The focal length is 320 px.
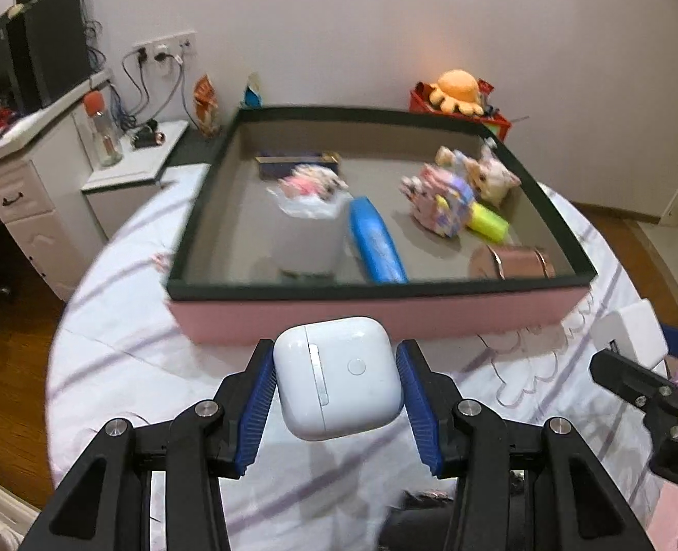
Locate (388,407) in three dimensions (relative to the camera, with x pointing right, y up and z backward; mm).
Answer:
(17, -44, -99)

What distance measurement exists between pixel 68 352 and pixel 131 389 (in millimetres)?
71

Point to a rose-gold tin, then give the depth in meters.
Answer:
[512, 262], 0.186 meters

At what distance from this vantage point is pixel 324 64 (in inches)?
36.38

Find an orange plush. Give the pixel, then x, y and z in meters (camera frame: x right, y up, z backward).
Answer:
(458, 90), at (0.392, 0.598, -0.850)

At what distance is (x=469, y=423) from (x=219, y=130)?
3.897ft

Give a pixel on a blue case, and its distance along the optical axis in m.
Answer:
(376, 242), 0.228 m

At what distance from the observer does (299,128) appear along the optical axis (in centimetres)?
30.9

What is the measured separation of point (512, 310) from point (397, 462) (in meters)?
0.12

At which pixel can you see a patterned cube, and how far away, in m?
[440, 200], 0.235 m

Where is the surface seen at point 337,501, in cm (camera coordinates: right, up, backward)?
(0.0, -11.8, -13.5)

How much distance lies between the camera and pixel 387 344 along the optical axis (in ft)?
0.36

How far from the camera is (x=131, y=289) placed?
8.06 inches

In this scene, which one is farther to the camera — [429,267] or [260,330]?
[429,267]

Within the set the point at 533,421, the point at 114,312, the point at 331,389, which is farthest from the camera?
the point at 114,312

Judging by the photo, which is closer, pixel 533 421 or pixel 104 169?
pixel 533 421

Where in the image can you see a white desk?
(23, 195)

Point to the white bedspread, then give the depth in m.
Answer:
(137, 339), 0.181 m

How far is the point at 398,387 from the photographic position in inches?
4.01

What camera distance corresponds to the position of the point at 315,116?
0.30m

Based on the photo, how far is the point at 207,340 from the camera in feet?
0.60

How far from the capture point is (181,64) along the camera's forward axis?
81.5cm

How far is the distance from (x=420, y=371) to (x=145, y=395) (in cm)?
16.3
